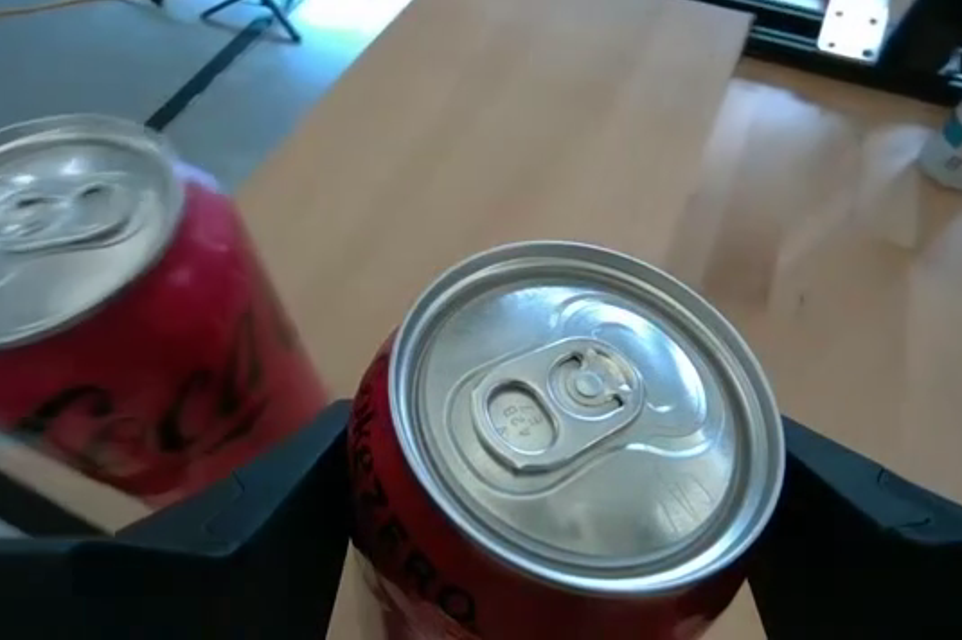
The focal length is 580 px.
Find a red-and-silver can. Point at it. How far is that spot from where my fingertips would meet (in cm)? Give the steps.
Where the fingertips would meet: pixel (519, 424), depth ≈ 11.0 cm
Red-and-silver can: pixel (565, 434), depth ≈ 7.7 cm
Ahead = object depth - fingertip depth = 7.7 - 11.0 = -3.3 cm
Right of the fingertips ≈ 0.3 cm
Down from the fingertips ≈ -0.4 cm
Straight-line distance = √(ahead² + right² + down²) = √((-3.3)² + 0.3² + (-0.4)²) = 3.3 cm
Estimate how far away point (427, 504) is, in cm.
7.2
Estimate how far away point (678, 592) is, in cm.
6.9
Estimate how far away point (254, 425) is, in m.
0.139
